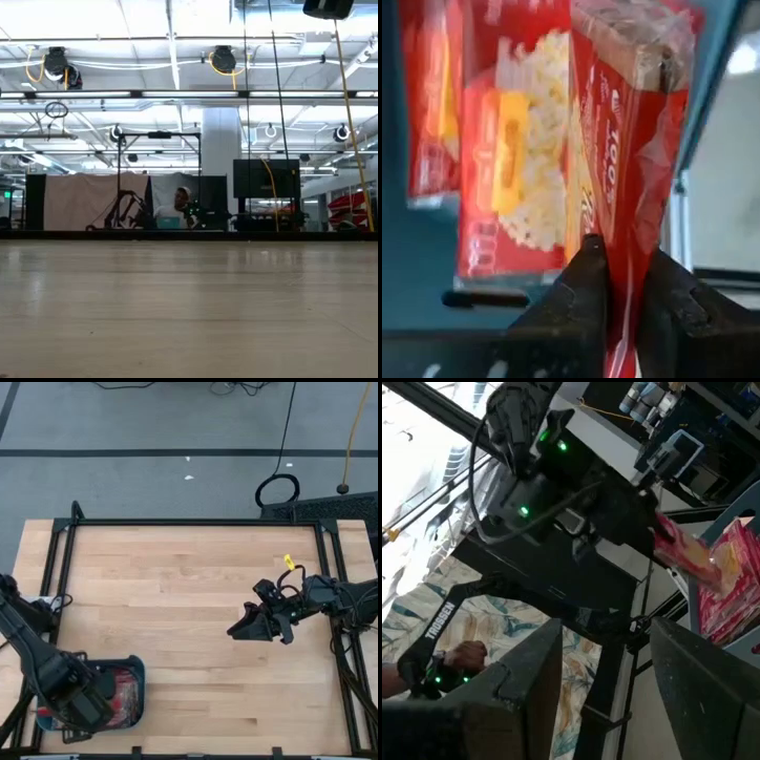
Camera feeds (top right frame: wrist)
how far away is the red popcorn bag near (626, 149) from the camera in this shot Somewhere near 6.8 centimetres.
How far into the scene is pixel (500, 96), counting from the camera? 16.6 centimetres from the camera.
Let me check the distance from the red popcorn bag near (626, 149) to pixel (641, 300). 3.2 centimetres or so.
